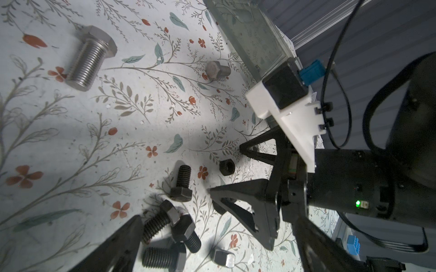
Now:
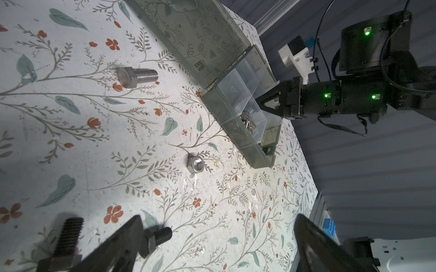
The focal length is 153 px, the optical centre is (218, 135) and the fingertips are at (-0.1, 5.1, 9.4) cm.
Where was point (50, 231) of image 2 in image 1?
[170, 172]
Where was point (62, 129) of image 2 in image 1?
[176, 100]
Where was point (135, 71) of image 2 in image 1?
[220, 65]
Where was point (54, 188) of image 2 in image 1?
[172, 142]
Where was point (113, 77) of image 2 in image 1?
[202, 68]
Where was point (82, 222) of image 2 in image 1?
[190, 170]
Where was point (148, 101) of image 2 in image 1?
[222, 91]
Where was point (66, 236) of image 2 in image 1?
[184, 176]
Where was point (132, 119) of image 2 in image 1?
[212, 103]
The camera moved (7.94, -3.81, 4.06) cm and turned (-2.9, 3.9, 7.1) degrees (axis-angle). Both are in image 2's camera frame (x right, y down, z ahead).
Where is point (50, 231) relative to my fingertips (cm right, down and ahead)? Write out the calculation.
Same point in image 1: (170, 172)
Lens distortion: small
Without the rotation = (170, 172) rotated by (2.9, -3.9, -7.1) degrees = (164, 171)
Disparity in x = 164 - 50 = 114 px
Pixels from centre = 164 - 218 = -54 px
Depth = (focal length × move right - pixels from centre × move ahead) / disparity = (153 × 7.94 - (-54) × 4.06) / 114 = (1214.82 - (-219.24)) / 114 = 1434.06 / 114 = 12.6 cm
Right of the camera ≈ -13.9 cm
Down from the camera ≈ 7.4 cm
Offset = (right, down, depth) - fingertips = (-13.9, 7.4, 12.6) - (-0.1, 5.1, 9.4) = (-13.8, 2.3, 3.2) cm
If I closed now, would that point be between the fingertips? no
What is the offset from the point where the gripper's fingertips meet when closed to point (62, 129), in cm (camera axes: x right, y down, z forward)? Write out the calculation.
Same point in image 1: (176, 100)
Lens distortion: small
Without the rotation = (176, 100) rotated by (2.9, -3.9, -7.1) degrees = (159, 97)
Disparity in x = 159 - 62 = 97 px
Pixels from centre = 159 - 218 = -59 px
Depth = (focal length × move right - pixels from centre × move ahead) / disparity = (153 × 7.94 - (-59) × 4.06) / 97 = (1214.82 - (-239.54)) / 97 = 1454.36 / 97 = 15.0 cm
Right of the camera = (x - centre x) × depth / focal length = (62 - 218) × 15.0 / 153 = -15.3 cm
Down from the camera = (y - centre y) × depth / focal length = (129 - 135) × 15.0 / 153 = -0.6 cm
Offset = (right, down, depth) - fingertips = (-15.3, -0.6, 15.0) - (-0.1, 5.1, 9.4) = (-15.2, -5.7, 5.6) cm
If I closed now, would that point be between the fingertips? no
